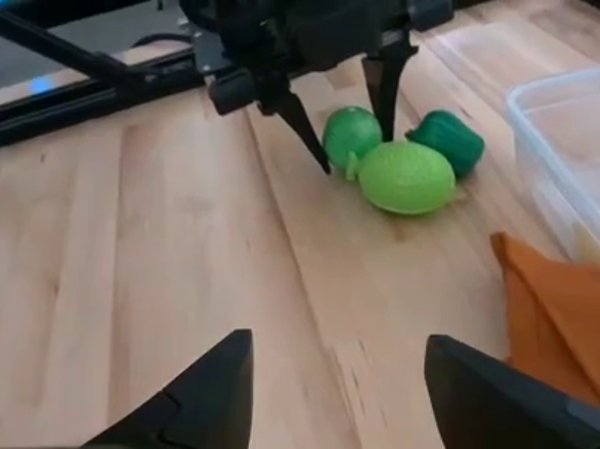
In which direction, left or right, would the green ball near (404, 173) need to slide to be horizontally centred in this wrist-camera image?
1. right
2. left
2. left
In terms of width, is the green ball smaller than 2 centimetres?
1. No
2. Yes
1. No
